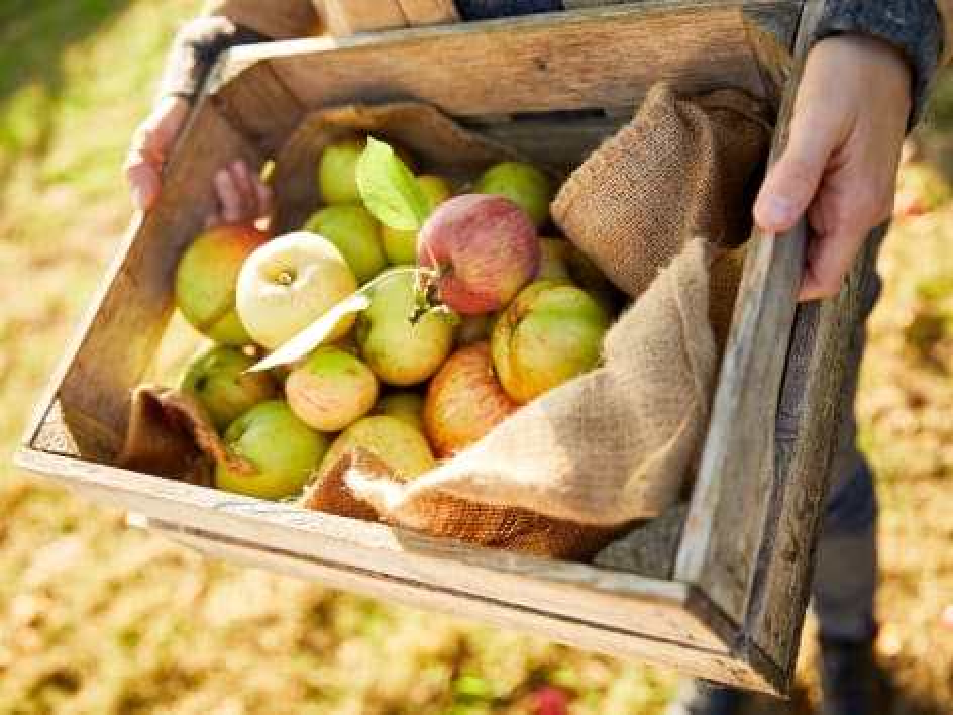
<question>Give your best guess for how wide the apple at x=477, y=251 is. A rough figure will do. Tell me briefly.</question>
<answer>My estimate is 74 mm.</answer>
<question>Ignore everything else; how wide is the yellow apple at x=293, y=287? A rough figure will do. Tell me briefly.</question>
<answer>72 mm, roughly.</answer>
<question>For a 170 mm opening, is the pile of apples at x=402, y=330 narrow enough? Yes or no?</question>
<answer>no</answer>
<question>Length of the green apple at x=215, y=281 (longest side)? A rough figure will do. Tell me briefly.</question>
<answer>close to 75 mm</answer>
